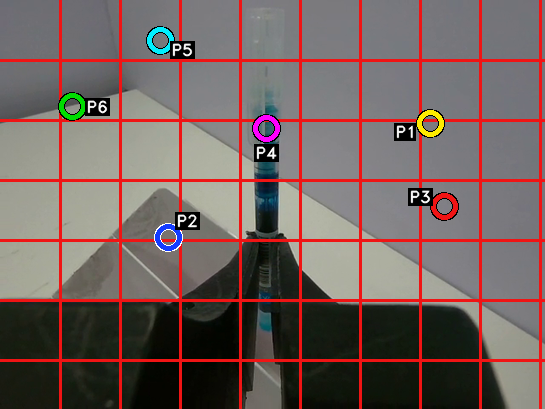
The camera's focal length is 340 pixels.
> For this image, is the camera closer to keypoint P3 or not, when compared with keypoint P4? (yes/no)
no
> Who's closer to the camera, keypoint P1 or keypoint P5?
keypoint P1
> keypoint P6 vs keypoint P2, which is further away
keypoint P6
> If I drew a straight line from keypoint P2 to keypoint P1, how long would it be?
10.2 inches
